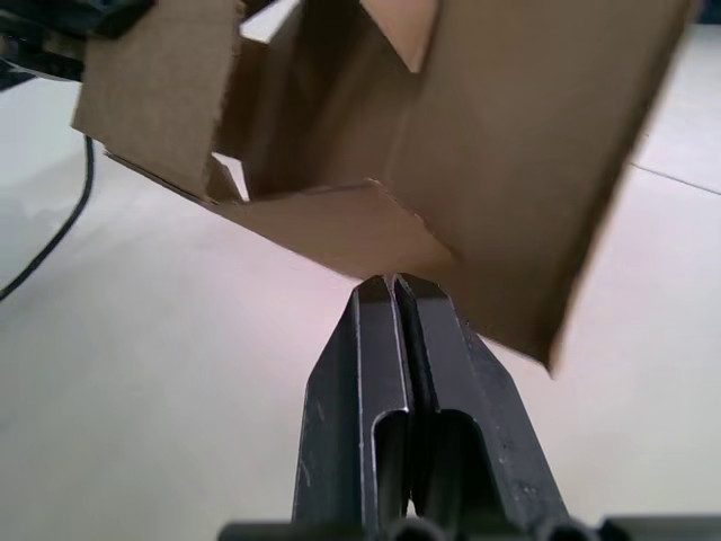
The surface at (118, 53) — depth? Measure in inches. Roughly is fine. 5 in
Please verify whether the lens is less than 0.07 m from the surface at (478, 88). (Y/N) N
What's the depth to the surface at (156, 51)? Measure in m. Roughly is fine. 0.12 m
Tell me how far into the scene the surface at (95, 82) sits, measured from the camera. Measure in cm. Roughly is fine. 15 cm
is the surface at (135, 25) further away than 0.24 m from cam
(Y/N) N
